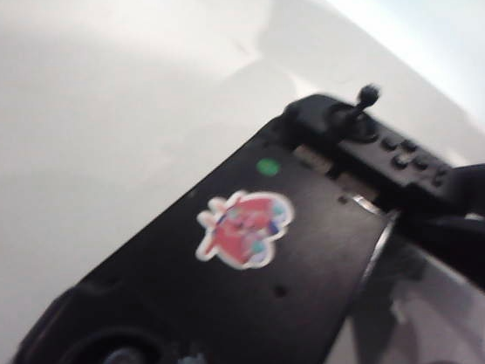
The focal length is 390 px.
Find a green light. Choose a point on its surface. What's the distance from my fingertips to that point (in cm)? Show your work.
Where the fingertips would meet: pixel (181, 358), depth ≈ 9.5 cm
Green light: pixel (267, 167), depth ≈ 18.7 cm
Forward = object depth − fingertip depth = 18.7 − 9.5 = 9.2 cm
Right of the fingertips ≈ 3.2 cm
Down from the fingertips ≈ -5.3 cm
Total distance = √(forward² + right² + down²) = √(9.2² + 3.2² + (-5.3)²) = 11.1 cm
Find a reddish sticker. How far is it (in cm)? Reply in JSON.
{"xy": [243, 228], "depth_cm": 16.1}
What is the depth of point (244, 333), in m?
0.135
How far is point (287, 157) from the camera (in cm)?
19.5
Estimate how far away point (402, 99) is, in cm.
33.6
